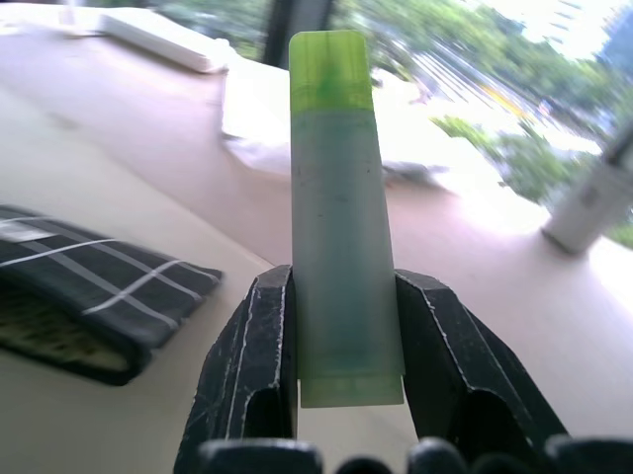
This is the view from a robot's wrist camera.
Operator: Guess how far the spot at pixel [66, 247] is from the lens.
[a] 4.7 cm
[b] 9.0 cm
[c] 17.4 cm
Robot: c
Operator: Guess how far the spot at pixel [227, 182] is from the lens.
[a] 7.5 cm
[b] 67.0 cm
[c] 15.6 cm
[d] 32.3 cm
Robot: d
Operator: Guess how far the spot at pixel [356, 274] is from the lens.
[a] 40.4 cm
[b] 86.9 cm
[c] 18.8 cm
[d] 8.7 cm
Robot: d
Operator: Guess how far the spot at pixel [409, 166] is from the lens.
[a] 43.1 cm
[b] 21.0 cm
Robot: a
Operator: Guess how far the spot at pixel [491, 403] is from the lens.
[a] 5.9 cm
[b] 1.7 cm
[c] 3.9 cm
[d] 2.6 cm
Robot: a
